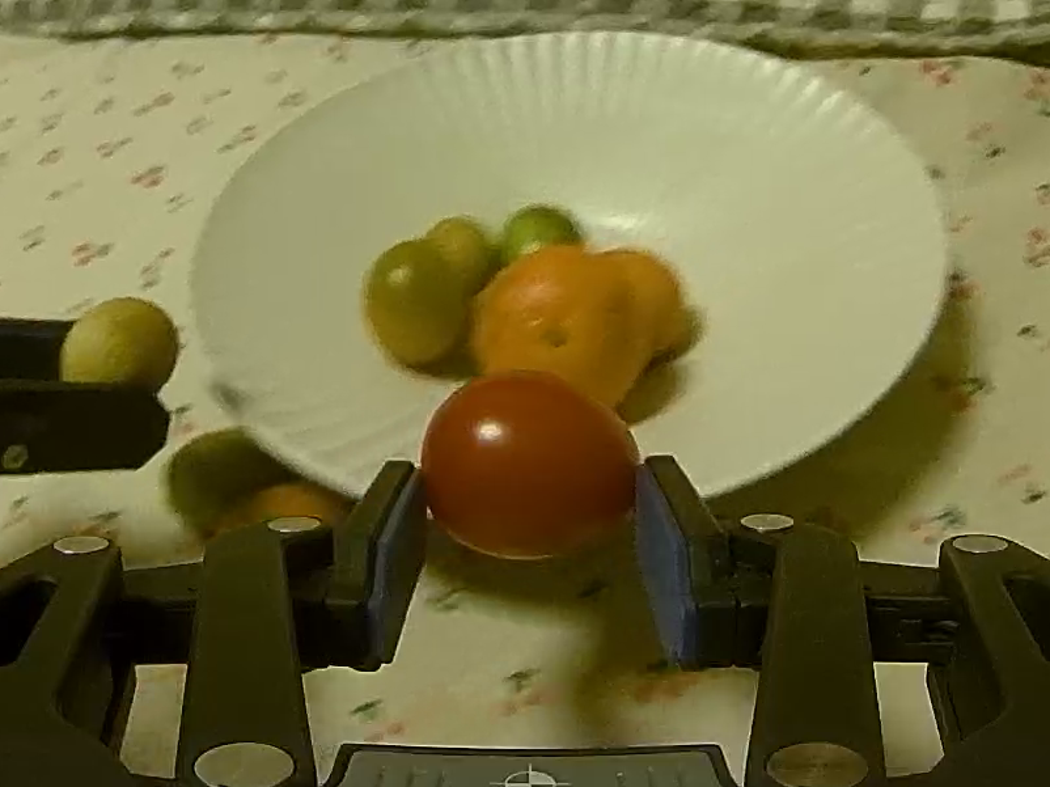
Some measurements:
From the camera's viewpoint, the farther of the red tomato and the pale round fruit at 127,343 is the pale round fruit.
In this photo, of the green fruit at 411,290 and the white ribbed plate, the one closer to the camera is the green fruit.
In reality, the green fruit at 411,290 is 0.027 meters wide.
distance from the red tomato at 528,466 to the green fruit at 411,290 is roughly 0.121 meters
